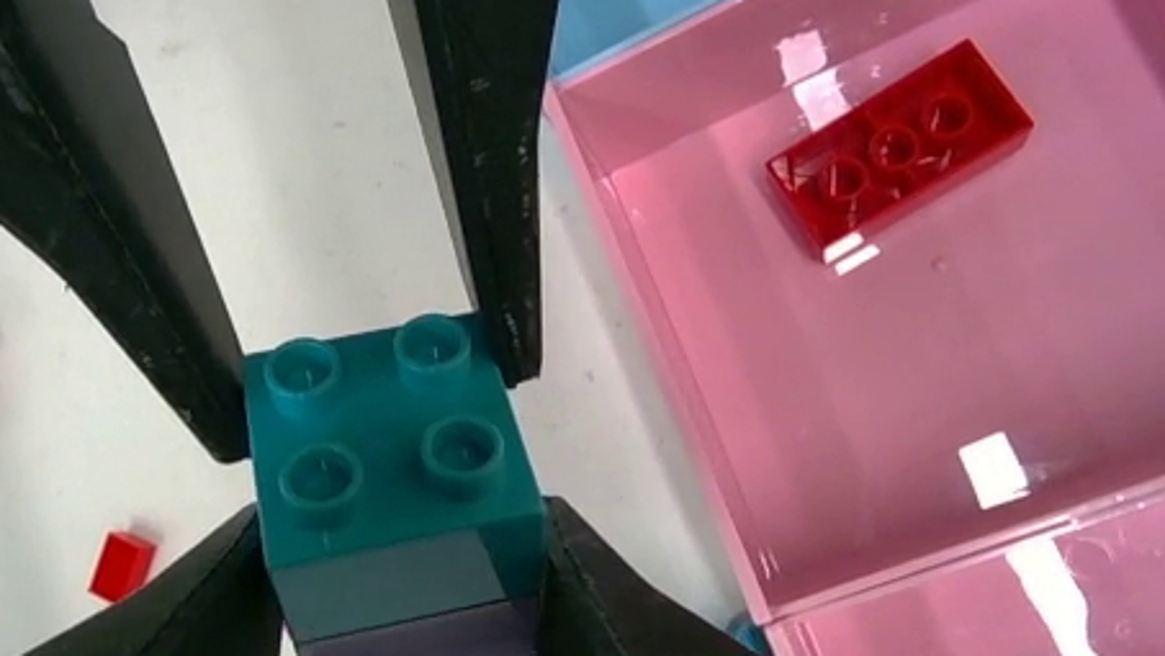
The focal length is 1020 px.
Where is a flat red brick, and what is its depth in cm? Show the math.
Location: (896, 145)
Edges: (869, 99), (927, 196)
Size in pixels = √((927 - 869)² + (196 - 99)²) = 113 px
Physical size ≈ 3.3 cm
Depth = focal length × physical size / size in pixels = 1020 × 3.3 / 113 = 29.8 cm
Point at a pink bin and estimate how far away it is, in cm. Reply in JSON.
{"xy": [1055, 346], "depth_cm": 28.6}
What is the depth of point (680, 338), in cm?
32.2
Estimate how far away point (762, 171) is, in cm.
31.9
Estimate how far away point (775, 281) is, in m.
0.314
